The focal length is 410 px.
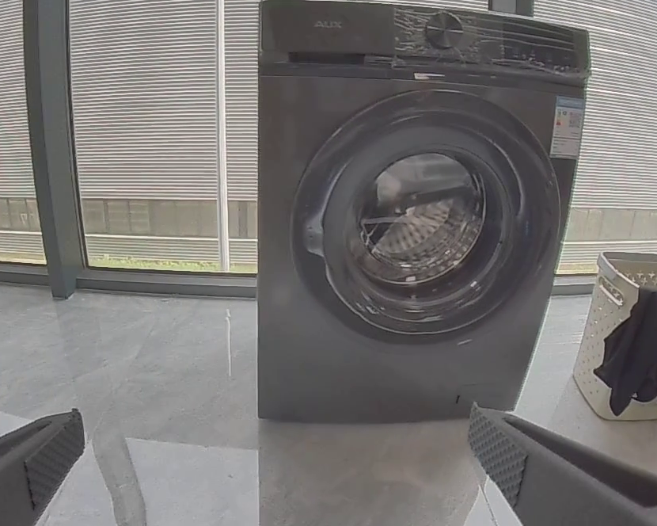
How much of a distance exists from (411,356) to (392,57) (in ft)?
1.833

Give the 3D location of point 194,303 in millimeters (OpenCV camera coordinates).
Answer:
(-450, 142, 1349)

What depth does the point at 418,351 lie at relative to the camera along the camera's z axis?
82.3 cm

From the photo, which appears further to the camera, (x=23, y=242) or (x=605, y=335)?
(x=23, y=242)

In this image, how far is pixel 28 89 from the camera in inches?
38.66

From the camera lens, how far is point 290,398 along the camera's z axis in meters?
0.849

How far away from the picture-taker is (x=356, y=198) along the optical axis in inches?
27.09

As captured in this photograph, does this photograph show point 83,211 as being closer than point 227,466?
No

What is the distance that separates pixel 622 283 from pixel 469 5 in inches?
36.91

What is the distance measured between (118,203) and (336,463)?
109.2 cm

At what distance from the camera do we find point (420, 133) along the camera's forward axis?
0.648 metres

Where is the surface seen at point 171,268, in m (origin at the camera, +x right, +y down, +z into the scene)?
(-0.568, 0.029, 1.429)

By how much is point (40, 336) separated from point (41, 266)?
1.443ft

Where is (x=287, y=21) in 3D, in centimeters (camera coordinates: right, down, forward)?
(-5.5, -36.7, 56.1)

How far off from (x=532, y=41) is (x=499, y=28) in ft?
0.208

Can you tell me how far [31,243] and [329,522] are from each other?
1.412 meters

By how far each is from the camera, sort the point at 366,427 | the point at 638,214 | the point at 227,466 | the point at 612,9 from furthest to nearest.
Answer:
the point at 638,214
the point at 612,9
the point at 366,427
the point at 227,466

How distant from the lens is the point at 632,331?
784 millimetres

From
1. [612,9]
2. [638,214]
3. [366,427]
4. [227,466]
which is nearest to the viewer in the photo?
[227,466]

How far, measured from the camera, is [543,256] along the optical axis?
76.8cm

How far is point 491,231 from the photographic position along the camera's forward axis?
29.68 inches

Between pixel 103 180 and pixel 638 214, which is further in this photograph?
pixel 638 214

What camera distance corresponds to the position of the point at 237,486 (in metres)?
0.726
